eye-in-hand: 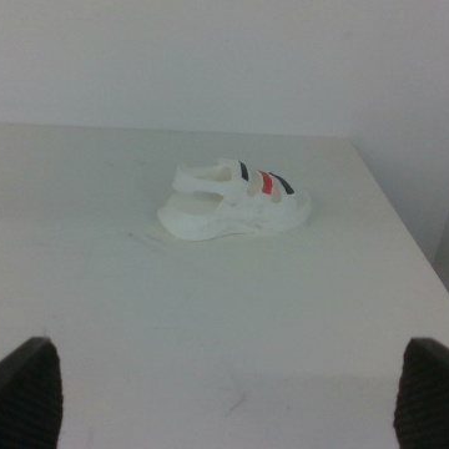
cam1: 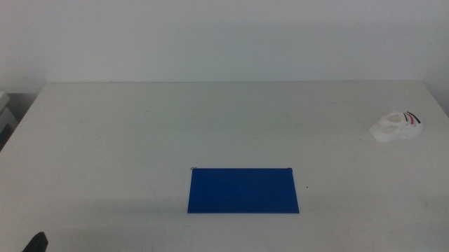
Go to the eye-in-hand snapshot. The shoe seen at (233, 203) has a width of 0.061 metres.
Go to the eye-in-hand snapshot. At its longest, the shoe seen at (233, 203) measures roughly 0.106 metres.
